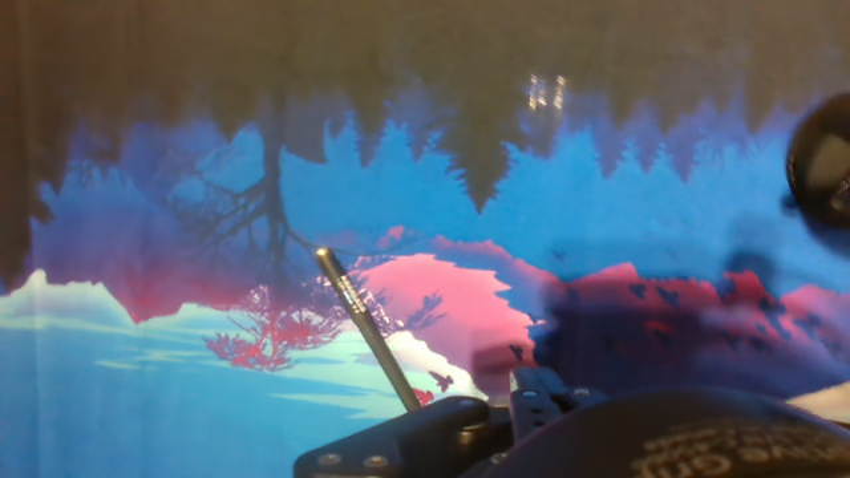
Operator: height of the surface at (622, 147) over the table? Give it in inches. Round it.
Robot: 0
